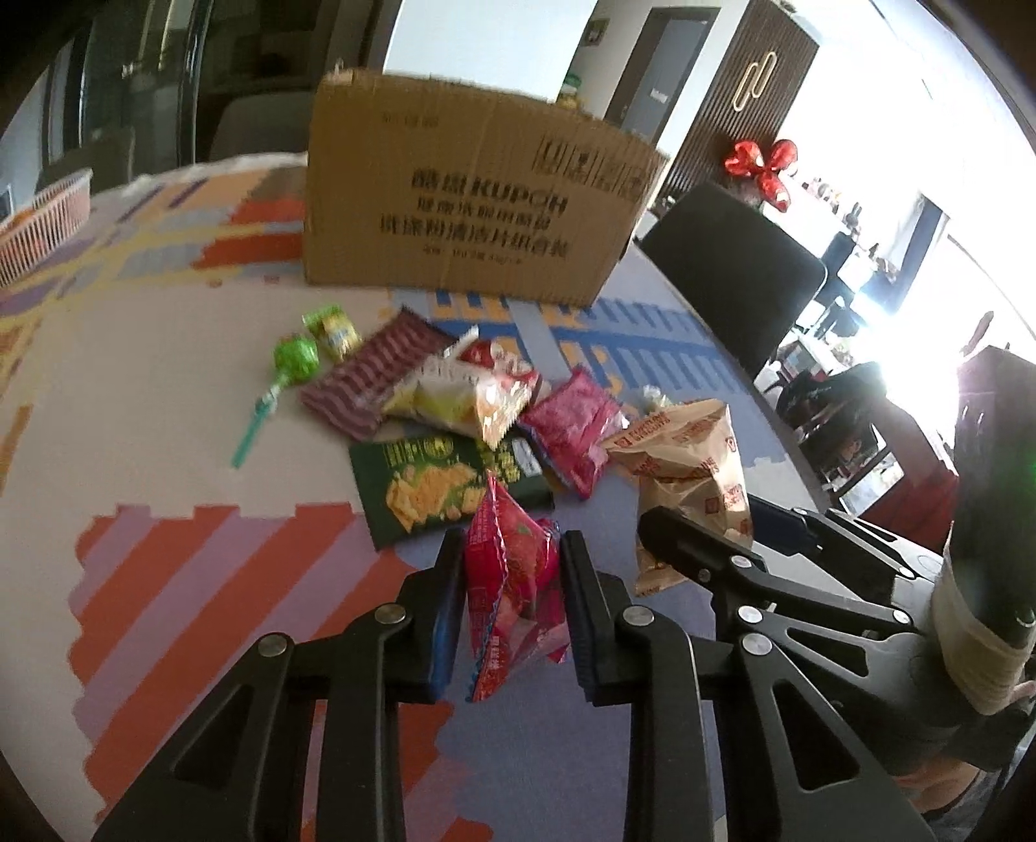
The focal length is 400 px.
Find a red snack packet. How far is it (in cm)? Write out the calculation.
Pixel: (570, 425)
Edge pixels: (547, 397), (607, 459)
Span in pixels = √((607 - 547)² + (459 - 397)²) = 86 px
Real span ≈ 4.6 cm
Depth = focal length × real span / span in pixels = 400 × 4.6 / 86 = 21.4 cm
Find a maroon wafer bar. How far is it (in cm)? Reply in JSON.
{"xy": [350, 396], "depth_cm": 18.9}
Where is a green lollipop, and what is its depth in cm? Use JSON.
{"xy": [296, 357], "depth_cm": 17.9}
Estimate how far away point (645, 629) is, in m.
0.071
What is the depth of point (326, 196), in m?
0.190
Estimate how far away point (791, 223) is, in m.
2.341
